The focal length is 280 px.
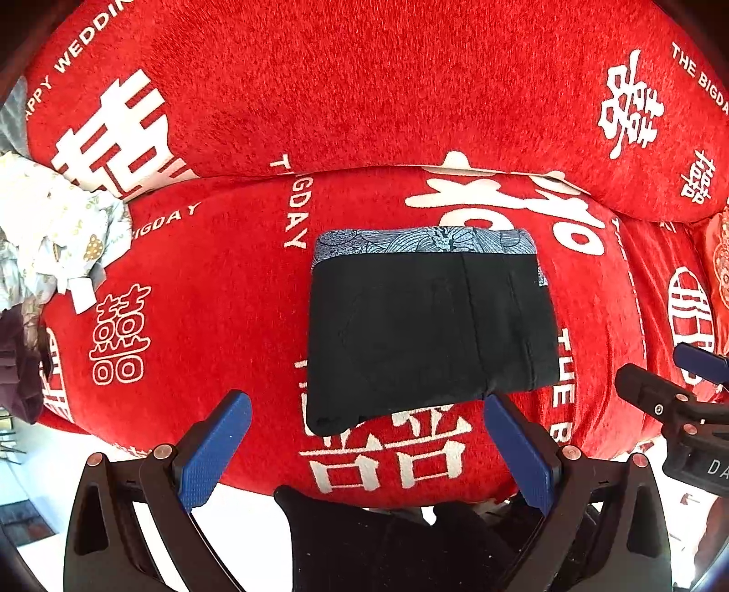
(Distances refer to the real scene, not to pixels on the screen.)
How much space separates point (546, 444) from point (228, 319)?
40.2 cm

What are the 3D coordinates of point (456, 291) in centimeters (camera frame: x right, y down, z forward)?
(9.8, -2.0, 29.4)

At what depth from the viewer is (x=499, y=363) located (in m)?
0.267

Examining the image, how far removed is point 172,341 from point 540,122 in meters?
0.650

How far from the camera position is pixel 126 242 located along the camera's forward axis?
41.0cm

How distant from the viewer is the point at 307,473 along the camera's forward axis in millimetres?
329

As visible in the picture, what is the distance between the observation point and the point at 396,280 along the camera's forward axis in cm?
29.7

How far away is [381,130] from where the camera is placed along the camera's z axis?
1.085 feet

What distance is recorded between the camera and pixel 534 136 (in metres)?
0.303

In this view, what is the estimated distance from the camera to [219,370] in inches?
14.22

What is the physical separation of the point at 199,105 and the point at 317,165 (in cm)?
21.6

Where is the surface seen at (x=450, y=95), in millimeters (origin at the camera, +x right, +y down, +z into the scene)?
(109, -276, 273)

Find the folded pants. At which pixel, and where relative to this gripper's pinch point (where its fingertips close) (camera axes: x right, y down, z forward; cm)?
(428,328), offset (6.5, -1.6, 15.3)

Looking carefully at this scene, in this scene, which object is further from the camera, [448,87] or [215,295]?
[215,295]

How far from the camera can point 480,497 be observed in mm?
320

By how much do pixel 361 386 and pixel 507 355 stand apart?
6.20 inches

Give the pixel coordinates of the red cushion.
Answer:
(205,283)

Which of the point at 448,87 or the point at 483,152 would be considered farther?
the point at 483,152
